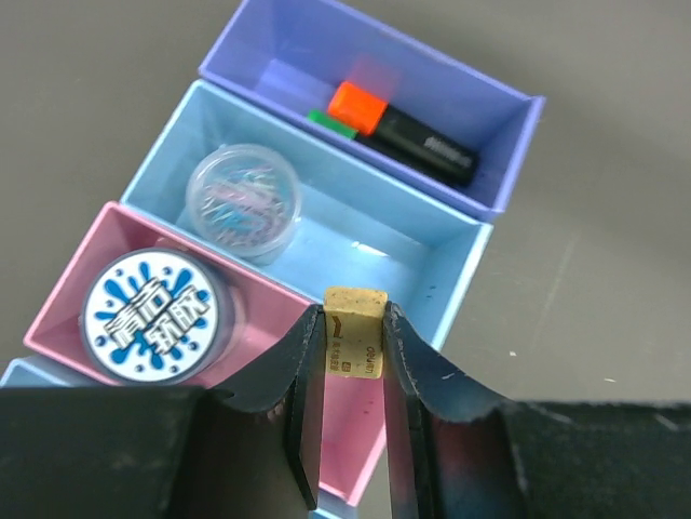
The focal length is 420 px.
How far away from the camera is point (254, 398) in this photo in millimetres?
71

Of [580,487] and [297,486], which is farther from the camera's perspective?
[297,486]

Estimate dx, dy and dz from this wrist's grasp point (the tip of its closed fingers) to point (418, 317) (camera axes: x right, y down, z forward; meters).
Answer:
(0.037, 0.013, 0.091)

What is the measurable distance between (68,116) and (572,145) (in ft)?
1.151

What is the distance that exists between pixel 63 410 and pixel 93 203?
27.7 cm

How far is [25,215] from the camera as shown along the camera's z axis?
26.2 cm

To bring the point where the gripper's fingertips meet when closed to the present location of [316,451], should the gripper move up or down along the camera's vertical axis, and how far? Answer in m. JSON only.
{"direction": "down", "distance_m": 0.033}

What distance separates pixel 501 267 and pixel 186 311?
0.205 m

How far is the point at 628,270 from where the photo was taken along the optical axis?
11.84 inches

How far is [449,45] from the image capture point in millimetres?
310

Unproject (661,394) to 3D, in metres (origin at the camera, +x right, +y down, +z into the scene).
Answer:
(0.217, 0.093, 0.291)

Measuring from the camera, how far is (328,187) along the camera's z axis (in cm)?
26.2

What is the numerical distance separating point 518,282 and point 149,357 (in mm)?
232

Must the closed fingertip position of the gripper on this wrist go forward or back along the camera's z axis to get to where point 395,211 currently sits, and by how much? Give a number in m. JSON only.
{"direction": "forward", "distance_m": 0.100}

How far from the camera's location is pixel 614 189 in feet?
1.011

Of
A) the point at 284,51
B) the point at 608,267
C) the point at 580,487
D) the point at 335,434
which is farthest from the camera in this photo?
the point at 608,267

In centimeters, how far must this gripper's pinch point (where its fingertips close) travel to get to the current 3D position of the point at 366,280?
12.7

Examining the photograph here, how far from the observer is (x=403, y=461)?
0.256 feet

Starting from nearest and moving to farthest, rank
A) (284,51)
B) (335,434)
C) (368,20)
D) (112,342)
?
(112,342), (368,20), (335,434), (284,51)

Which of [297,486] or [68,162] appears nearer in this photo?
[297,486]

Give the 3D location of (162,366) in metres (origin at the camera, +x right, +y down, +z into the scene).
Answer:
(-0.085, 0.048, 0.189)

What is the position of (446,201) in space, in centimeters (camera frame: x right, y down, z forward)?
(4.9, -3.0, 21.8)

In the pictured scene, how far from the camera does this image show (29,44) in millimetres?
276

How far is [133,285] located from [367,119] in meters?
0.172

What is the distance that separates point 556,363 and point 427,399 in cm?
25.5

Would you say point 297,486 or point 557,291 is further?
point 557,291

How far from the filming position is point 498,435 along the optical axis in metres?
0.036
